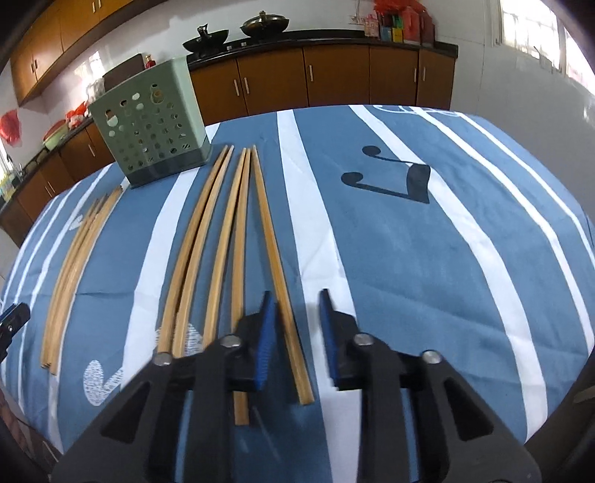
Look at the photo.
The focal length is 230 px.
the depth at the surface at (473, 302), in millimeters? about 114 mm
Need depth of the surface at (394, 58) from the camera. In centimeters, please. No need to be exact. about 102 cm
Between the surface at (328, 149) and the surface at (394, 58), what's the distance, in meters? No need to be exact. about 1.46 m
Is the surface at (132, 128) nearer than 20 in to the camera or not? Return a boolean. true
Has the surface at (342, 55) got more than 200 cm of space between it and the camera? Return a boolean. false
